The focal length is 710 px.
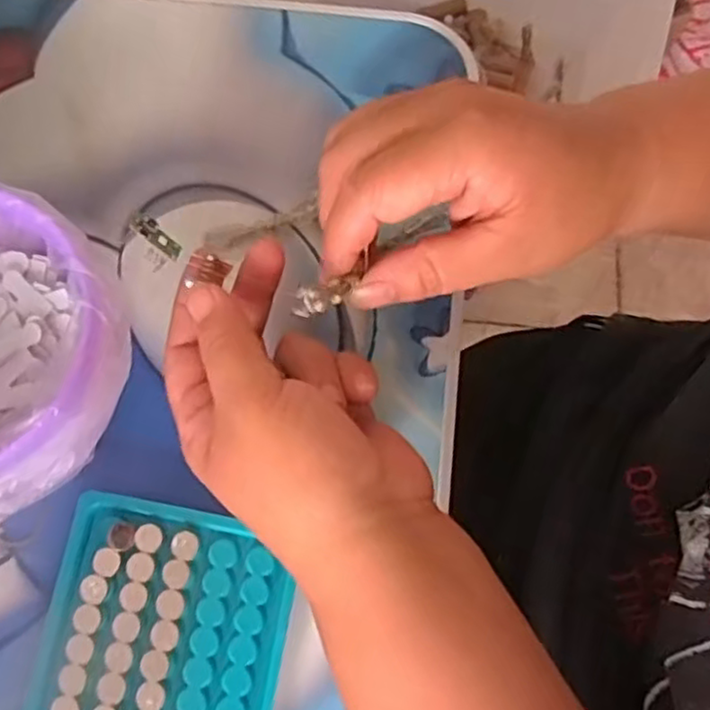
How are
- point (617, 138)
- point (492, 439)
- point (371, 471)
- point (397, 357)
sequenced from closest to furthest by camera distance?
point (371, 471), point (617, 138), point (397, 357), point (492, 439)

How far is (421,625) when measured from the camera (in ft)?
0.697

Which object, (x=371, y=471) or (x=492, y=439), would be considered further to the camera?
(x=492, y=439)

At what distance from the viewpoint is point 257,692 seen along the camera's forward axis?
0.893 ft

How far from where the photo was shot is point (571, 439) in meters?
0.425

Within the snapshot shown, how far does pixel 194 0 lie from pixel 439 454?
0.269 metres

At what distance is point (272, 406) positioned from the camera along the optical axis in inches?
8.96

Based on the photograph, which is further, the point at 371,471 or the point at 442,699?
the point at 371,471

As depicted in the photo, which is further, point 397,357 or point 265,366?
point 397,357

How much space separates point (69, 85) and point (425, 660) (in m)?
0.318

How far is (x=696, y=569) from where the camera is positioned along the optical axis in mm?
242

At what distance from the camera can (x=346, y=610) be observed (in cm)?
21.7

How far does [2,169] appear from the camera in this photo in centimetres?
33.3

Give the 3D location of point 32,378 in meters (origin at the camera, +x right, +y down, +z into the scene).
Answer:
(-0.118, 0.009, 0.246)

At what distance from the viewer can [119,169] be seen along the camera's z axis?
34.1 centimetres

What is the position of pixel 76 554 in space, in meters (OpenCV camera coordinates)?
(-0.115, 0.082, 0.277)

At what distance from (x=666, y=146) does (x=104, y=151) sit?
25.1cm

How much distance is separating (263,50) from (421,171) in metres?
0.176

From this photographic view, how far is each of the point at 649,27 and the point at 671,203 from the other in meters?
0.486

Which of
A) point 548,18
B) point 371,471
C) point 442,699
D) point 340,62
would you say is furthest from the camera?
point 548,18

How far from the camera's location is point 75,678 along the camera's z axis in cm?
26.1

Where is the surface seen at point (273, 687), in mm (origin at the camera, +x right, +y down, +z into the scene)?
(-33, 132, 274)
